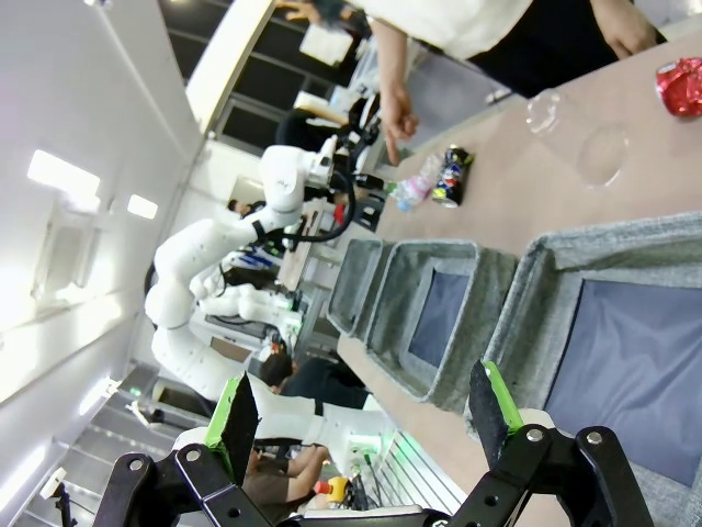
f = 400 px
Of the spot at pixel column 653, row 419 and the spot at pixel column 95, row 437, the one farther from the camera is the spot at pixel column 95, row 437.
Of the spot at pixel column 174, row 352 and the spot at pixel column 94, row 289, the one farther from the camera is the spot at pixel column 94, row 289.
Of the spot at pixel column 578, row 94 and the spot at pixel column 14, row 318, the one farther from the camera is the spot at pixel column 14, row 318.
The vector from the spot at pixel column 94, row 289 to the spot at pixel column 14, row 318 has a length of 137.2 centimeters.
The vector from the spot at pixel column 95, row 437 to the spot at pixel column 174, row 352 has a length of 349.7 centimeters.
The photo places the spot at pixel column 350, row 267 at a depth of 108.2 centimeters.
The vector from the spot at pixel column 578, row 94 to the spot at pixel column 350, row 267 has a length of 73.4 centimeters.
